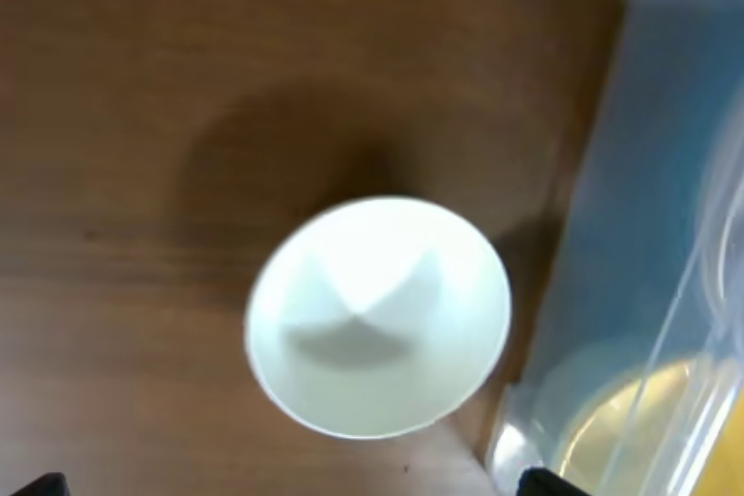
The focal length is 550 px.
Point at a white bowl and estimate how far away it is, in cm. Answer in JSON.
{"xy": [379, 302], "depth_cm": 29.4}
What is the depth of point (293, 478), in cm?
34.0
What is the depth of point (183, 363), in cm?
30.2
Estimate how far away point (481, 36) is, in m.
0.248
